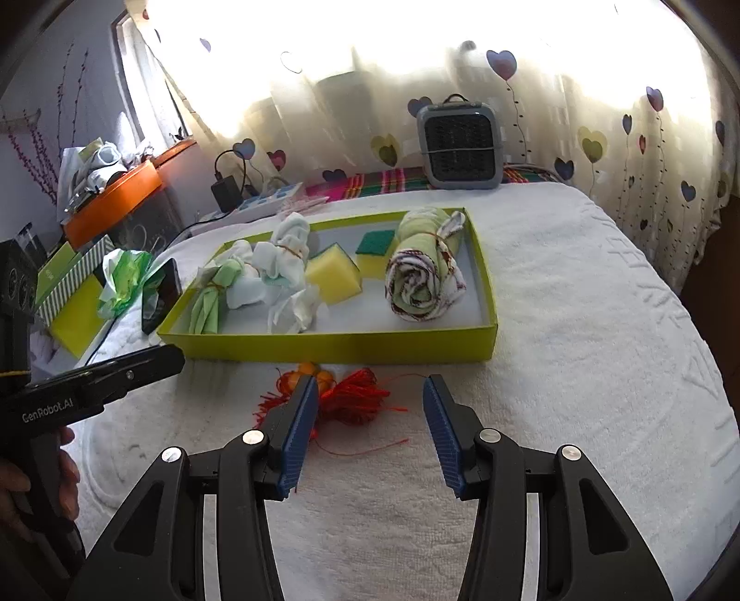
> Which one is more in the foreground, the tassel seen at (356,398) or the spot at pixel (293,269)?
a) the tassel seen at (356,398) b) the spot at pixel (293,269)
a
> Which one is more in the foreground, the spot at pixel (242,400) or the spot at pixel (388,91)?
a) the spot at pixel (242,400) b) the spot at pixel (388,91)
a
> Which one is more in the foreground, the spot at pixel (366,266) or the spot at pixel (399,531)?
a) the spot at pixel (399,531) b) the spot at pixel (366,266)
a
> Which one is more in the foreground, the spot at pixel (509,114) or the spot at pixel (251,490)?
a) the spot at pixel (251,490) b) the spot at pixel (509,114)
a
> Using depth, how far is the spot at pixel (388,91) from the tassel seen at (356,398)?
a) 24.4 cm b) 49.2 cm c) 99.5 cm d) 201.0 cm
b
